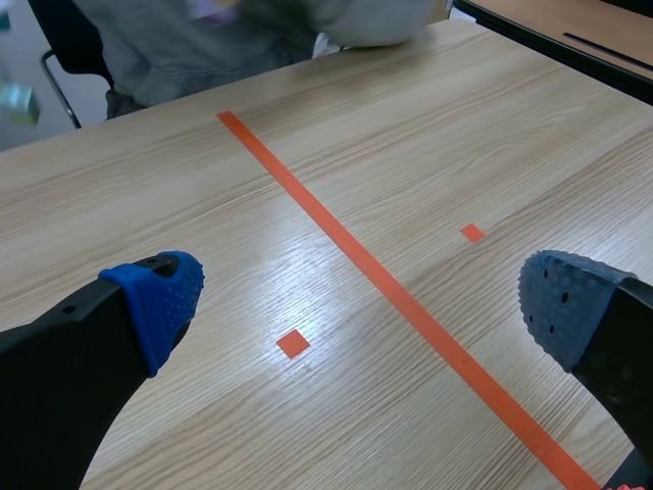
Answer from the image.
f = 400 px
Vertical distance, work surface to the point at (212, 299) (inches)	0.0
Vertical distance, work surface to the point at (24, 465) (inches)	8.7
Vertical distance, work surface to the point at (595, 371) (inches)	8.3
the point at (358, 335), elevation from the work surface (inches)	0.0
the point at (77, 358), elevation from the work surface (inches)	8.8
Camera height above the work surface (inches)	11.5
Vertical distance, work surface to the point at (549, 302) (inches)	8.3
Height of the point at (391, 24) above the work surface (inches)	1.6
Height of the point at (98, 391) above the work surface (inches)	8.4
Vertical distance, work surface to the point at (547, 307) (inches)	8.2
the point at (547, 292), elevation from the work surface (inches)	8.3
